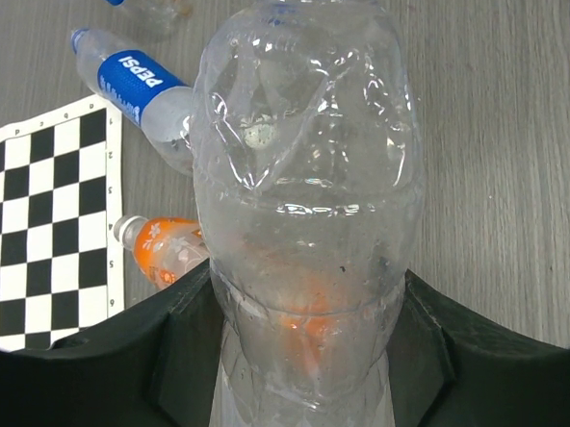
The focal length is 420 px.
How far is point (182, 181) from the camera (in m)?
0.386
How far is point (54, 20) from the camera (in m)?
0.486
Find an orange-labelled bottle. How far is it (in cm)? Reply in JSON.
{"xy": [163, 238], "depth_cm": 31.0}
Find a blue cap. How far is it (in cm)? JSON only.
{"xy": [78, 32], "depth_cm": 41.1}
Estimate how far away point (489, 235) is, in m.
0.290
